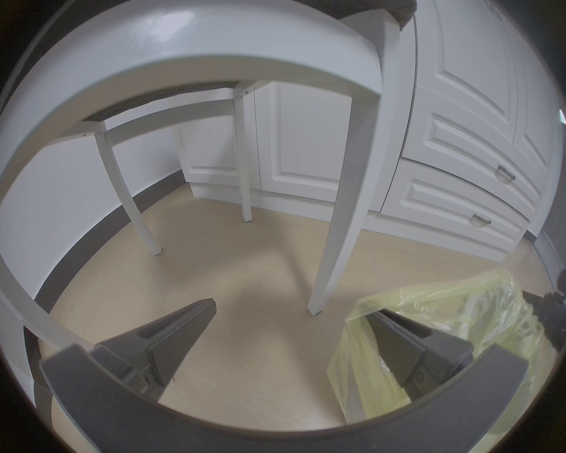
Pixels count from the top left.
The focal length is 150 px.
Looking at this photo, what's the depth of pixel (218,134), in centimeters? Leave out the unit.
44.1
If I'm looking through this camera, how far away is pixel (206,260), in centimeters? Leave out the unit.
39.7
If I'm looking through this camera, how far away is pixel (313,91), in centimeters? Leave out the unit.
29.2
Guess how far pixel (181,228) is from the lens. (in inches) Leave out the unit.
19.9
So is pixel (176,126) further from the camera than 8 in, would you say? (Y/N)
Y
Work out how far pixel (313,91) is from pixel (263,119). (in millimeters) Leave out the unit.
156
